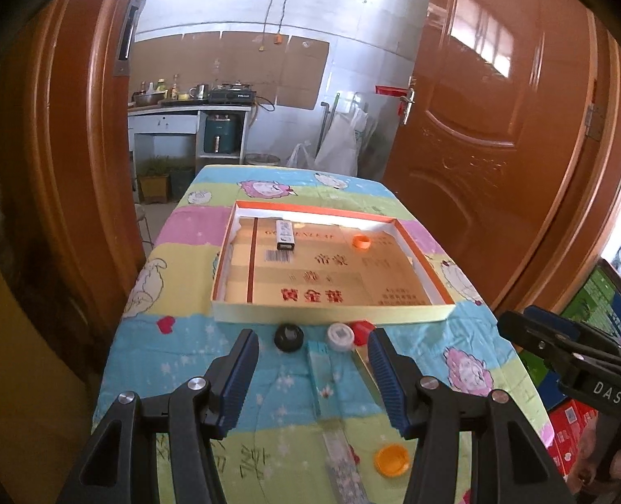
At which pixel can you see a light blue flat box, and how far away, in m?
(322,369), 0.218 m

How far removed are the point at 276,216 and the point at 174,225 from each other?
17.6cm

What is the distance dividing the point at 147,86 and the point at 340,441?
2491mm

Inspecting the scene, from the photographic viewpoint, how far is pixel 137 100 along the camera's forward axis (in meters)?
1.253

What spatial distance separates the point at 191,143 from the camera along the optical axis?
1672 mm

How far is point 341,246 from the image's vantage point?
1.314ft

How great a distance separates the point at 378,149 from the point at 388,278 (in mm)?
1520

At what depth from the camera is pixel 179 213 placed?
1.327 ft

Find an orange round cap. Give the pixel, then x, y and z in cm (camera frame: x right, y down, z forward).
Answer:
(392, 459), at (7.0, 17.6, 15.3)

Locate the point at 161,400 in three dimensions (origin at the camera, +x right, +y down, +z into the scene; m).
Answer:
(-0.052, 0.050, 0.064)

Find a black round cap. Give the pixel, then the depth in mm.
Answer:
(289, 337), 241 mm

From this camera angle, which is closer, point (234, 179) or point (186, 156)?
point (234, 179)

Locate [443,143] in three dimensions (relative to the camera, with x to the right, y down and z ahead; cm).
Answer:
(48.6, -40.8, 77.7)

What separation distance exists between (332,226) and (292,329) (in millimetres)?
247

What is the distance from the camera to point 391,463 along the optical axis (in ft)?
0.493

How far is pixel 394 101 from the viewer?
63.62 inches

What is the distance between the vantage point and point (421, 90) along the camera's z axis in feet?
2.800

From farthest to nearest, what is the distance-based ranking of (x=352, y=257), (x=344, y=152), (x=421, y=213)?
1. (x=344, y=152)
2. (x=421, y=213)
3. (x=352, y=257)

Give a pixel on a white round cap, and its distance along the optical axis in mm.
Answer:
(340,335), 251 mm

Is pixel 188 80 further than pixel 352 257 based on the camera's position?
Yes

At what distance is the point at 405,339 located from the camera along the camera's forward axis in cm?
27.3
